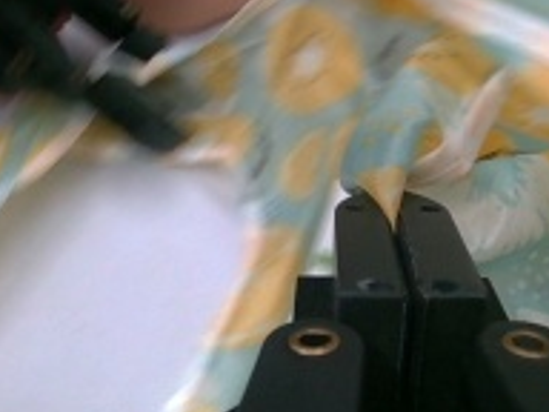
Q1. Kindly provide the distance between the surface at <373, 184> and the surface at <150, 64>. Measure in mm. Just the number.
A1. 164

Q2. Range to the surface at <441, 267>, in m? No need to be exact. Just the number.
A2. 0.08

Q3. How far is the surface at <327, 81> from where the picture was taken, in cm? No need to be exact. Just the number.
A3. 25

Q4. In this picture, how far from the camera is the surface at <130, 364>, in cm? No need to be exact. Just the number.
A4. 21

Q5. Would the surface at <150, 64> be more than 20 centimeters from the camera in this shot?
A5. yes

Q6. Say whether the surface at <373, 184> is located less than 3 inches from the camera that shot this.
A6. no

